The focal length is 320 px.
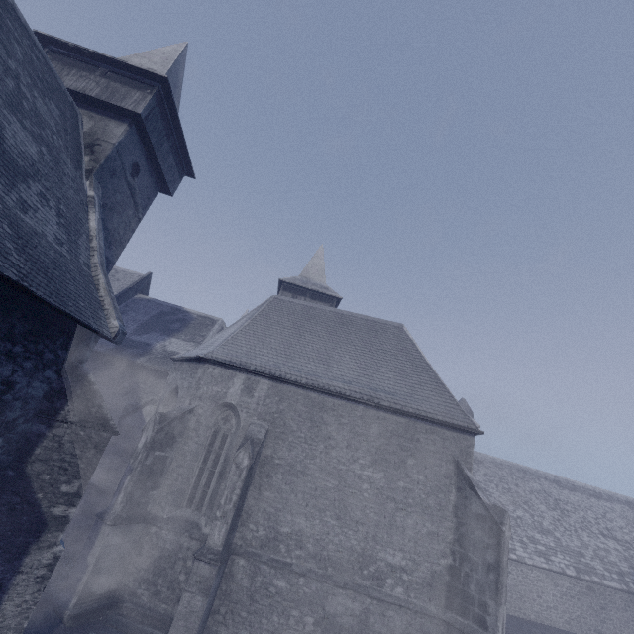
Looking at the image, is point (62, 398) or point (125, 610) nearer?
point (62, 398)

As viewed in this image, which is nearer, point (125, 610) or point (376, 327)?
point (125, 610)

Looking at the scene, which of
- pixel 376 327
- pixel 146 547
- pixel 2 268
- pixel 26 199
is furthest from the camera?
pixel 376 327

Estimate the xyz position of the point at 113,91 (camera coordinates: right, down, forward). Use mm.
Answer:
(-6552, -7254, 10203)

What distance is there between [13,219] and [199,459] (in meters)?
8.60

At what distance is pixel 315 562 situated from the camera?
9.48 metres

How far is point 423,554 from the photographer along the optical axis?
9445mm

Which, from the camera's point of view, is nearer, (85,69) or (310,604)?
(310,604)

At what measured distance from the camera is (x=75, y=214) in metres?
8.34

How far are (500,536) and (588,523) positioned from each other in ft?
77.6

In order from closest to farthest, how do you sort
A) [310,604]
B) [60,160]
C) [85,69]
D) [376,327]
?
1. [60,160]
2. [310,604]
3. [85,69]
4. [376,327]

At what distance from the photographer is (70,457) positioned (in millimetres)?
7297

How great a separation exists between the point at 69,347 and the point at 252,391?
18.8 ft

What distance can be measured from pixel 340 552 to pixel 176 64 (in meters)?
19.1

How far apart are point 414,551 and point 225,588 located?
222 inches

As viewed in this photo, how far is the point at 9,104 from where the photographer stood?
650 centimetres

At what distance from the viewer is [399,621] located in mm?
8742

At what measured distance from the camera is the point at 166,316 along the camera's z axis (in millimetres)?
20078

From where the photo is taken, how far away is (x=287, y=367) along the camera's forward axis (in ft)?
39.9

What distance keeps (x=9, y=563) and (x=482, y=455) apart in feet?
100

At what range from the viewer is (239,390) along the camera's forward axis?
11578mm

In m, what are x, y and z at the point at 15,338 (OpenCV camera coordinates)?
(-5.64, 0.40, 5.93)

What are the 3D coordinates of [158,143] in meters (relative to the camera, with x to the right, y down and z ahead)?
(-5.74, -6.27, 11.44)
